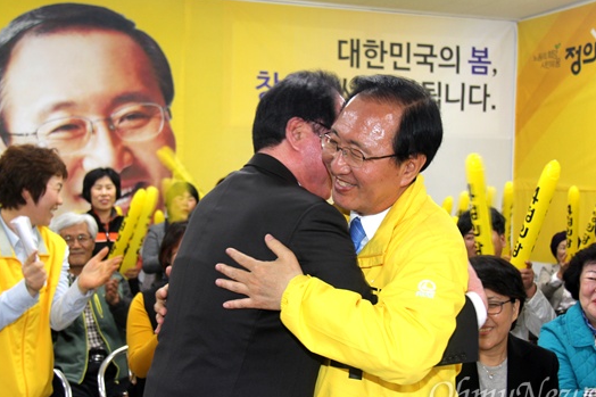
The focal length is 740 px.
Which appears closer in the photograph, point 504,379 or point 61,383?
point 504,379

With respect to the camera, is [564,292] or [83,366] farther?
[564,292]

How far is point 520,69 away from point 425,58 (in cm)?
94

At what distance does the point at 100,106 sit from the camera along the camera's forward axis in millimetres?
5664

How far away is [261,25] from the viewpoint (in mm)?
6108

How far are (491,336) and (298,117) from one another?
3.79 ft

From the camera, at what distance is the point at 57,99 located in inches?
218

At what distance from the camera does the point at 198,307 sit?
4.57 feet

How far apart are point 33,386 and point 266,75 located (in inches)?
158

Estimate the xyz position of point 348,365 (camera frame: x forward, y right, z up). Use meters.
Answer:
(1.41, 0.10, -0.32)

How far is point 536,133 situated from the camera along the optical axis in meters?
6.60

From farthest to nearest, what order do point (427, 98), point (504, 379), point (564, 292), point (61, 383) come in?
point (564, 292)
point (61, 383)
point (504, 379)
point (427, 98)

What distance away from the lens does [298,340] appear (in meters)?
1.39

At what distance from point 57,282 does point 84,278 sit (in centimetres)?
19

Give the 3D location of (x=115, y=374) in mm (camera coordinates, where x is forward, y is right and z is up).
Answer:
(3697, -921, -890)

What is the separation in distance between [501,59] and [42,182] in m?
5.17

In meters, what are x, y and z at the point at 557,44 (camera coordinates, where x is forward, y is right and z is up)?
(6.36, 2.22, 1.31)

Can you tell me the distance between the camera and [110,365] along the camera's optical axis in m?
3.69

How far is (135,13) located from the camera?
576 cm

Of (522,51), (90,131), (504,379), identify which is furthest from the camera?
(522,51)

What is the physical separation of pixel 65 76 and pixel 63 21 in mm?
417

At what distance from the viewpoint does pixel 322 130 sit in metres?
1.57

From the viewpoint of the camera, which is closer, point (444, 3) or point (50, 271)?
point (50, 271)
